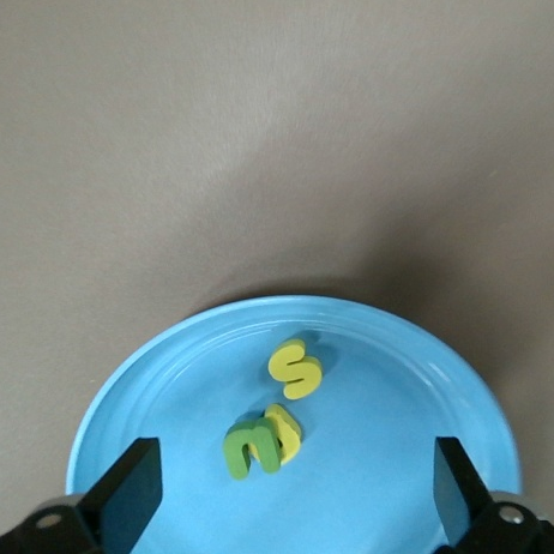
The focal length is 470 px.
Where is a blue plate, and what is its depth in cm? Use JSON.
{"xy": [353, 494], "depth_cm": 21.9}
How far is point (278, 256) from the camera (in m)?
0.202
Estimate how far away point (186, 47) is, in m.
0.184
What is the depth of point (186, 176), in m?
0.194
